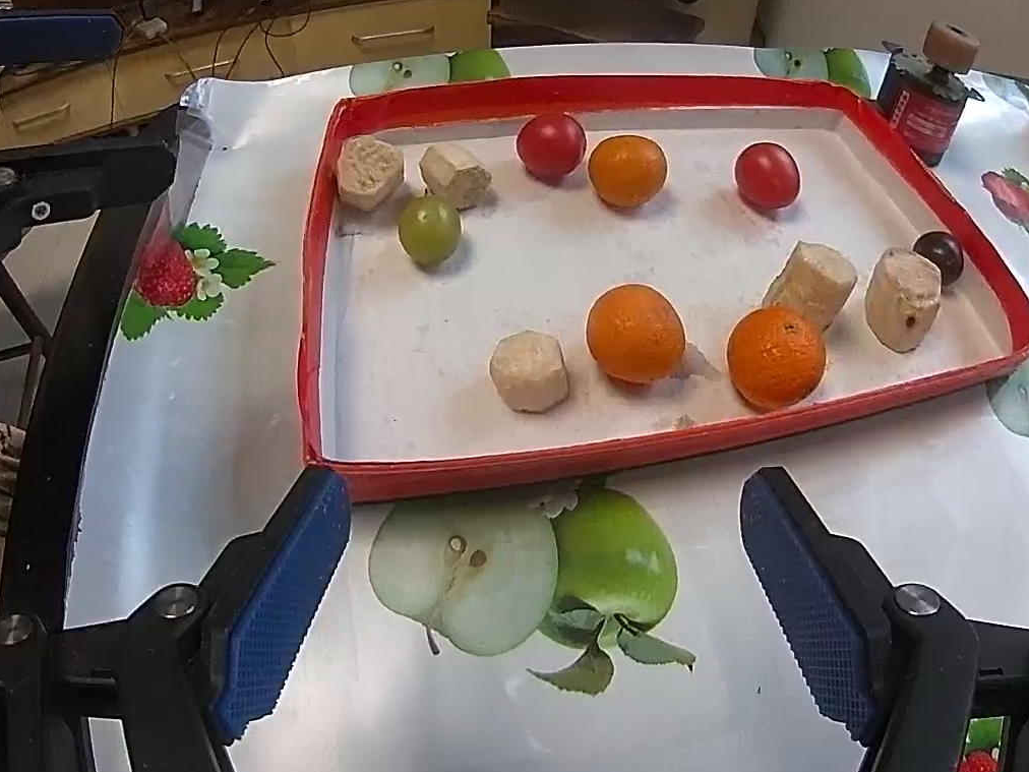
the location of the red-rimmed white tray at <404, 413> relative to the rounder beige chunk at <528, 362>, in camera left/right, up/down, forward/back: 4.3 centimeters to the left, 1.8 centimeters down and 0.6 centimeters forward
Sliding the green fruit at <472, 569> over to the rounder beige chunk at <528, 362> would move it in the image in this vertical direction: up.
